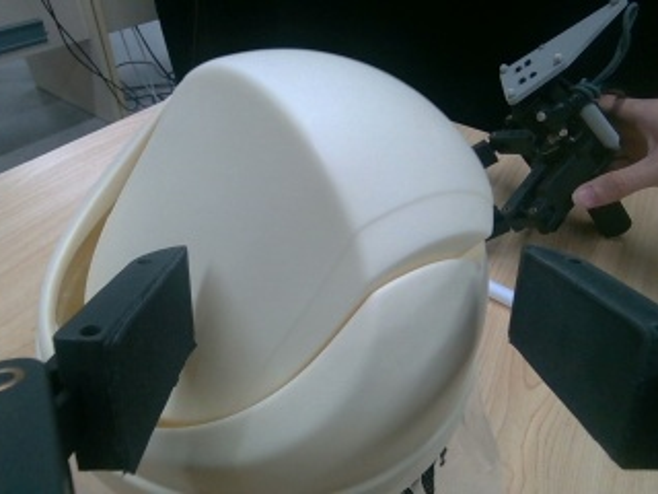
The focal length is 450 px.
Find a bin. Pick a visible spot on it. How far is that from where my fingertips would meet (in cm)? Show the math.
Where the fingertips would meet: pixel (344, 276), depth ≈ 11.4 cm
Bin: pixel (303, 229), depth ≈ 9.8 cm
Ahead = object depth − fingertip depth = 9.8 − 11.4 = -1.6 cm
Right of the fingertips ≈ -1.0 cm
Down from the fingertips ≈ -1.1 cm
Total distance = √(ahead² + right² + down²) = √((-1.6)² + (-1.0)² + (-1.1)²) = 2.2 cm
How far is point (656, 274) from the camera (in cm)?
35.4
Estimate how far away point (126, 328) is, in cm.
6.8
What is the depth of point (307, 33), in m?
1.390
